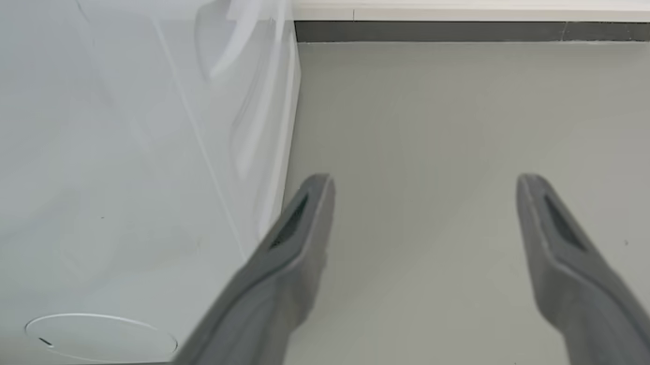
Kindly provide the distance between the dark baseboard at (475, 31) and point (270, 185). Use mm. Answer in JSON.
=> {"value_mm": 510}
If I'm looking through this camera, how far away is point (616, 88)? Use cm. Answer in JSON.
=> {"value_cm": 71.7}
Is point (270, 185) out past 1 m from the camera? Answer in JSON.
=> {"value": false}
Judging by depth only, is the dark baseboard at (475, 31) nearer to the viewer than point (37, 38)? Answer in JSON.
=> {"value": false}
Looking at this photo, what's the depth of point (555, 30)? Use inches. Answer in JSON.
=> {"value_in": 31.1}
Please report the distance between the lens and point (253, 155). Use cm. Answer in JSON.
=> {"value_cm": 46.7}
